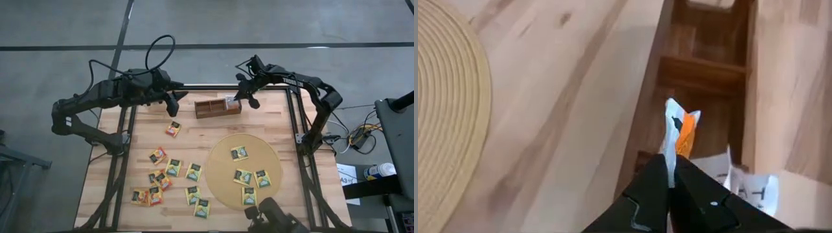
1. How far back from the lens is the surface at <702, 175>?
From the viewpoint of this photo, the surface at <702, 175> is 84 mm away.
2. What's the depth to the surface at <738, 131>?
From where the picture was taken, the surface at <738, 131> is about 232 mm away.
3. the camera and the surface at <523, 22> less than 200 mm apart?
nope
4. In this picture, how far from the camera is the surface at <600, 114>?
The surface at <600, 114> lies at roughly 252 mm from the camera.
5. From this vantage point, how far off is the surface at <576, 160>?
The distance from the camera to the surface at <576, 160> is 233 mm.
6. How far off is the surface at <726, 47> from whoever took this picture?
The surface at <726, 47> sits 279 mm from the camera.
7. How far off is the surface at <529, 131> from whoever took this picture?
Seen from the camera, the surface at <529, 131> lies at a depth of 244 mm.
